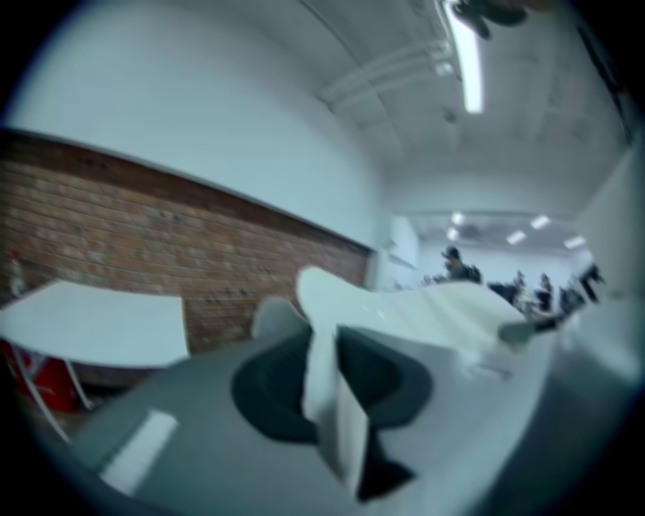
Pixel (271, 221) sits 1136 millimeters from the camera.
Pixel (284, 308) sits 1063 millimeters from the camera.
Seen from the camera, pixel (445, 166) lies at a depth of 1973 millimeters.
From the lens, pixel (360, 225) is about 1961 millimeters away.
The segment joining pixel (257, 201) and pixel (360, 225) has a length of 1380 millimeters.
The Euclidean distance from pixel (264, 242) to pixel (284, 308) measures 521 millimeters.
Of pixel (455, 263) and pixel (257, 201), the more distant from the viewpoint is pixel (455, 263).
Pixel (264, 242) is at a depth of 1105 millimeters.
